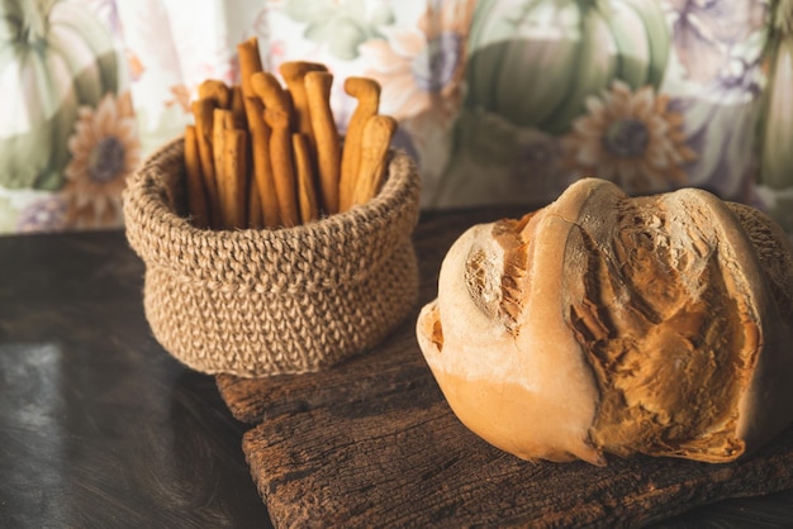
Prompt: For this image, determine the depth of the woven jute basket. I need it in centimetres. Answer in a sentence.
Response: It's about 77.7 cm away.

Prompt: Estimate the actual length of the woven jute basket. I need it in centimetres. Tell me briefly.
Response: 14.8 cm end to end.

Prompt: Could you tell me whether the bundle of breadsticks would fit into a gap 5 cm wide? Answer yes or no.
Response: no

Prompt: Before I do anything, I need to know how wide the breadstick at [279, 143] is. I need it in centimetres. Answer in a sentence.
Response: I'd put it at 1.2 cm.

Prompt: Which one's nearer, the bundle of breadsticks or the golden brown bread? Tell me briefly.
Response: Closer: the golden brown bread

Prompt: For a two-finger grasp, how wide is the golden brown bread? I need it in centimetres. Answer in a sentence.
Response: That'd be about 18.2 cm.

